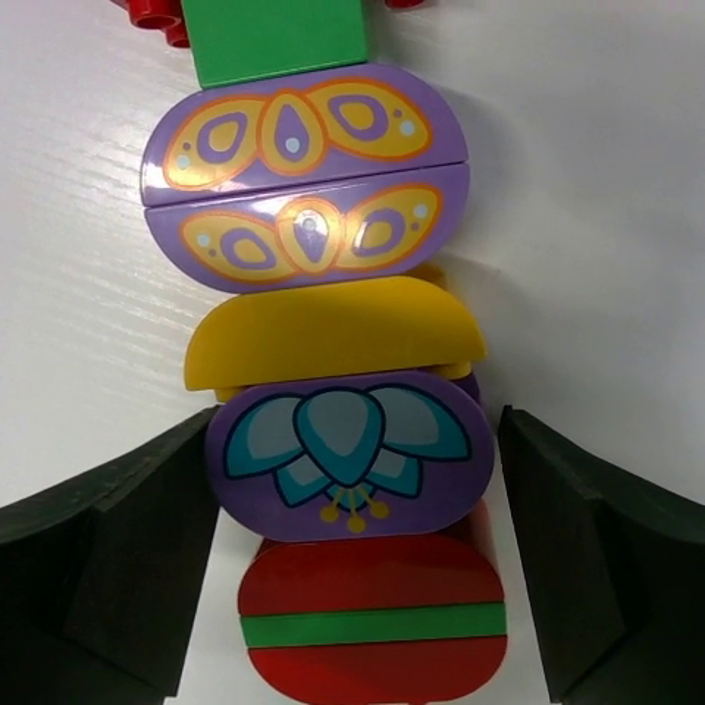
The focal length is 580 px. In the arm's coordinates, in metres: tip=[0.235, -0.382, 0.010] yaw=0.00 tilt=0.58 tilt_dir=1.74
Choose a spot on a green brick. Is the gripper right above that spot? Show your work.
Green brick: at (246, 40)
Spot straight below the gripper: (364, 424)
Error right in the image ~ -0.016 m
Error up in the image ~ 0.085 m
Image right, in the arm's axes = (cos(yaw), sin(yaw)) = (cos(0.00), sin(0.00)) = (1.000, 0.000)
Image up, in the arm's axes = (-sin(yaw), cos(yaw)) = (0.000, 1.000)
Move = error right * image right + error up * image up = -0.016 * (1.000, 0.000) + 0.085 * (0.000, 1.000) = (-0.016, 0.085) m
Target = tip + move = (0.235, -0.382) + (-0.016, 0.085) = (0.219, -0.297) m
Distance to move = sqrt((-0.016)**2 + 0.085**2) = 0.086 m
Lined up (within 0.02 m)? 0.086 >= 0.02, so no
